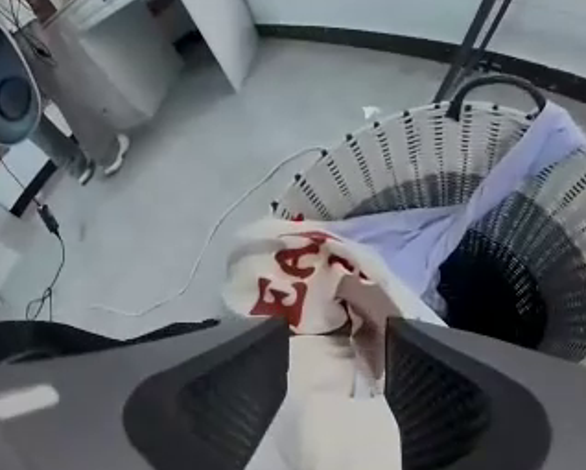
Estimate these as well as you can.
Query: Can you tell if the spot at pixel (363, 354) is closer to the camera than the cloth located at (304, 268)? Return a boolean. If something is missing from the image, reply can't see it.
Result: True
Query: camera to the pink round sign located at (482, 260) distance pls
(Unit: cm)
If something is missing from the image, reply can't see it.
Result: can't see it
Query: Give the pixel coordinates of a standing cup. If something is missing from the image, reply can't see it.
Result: can't see it
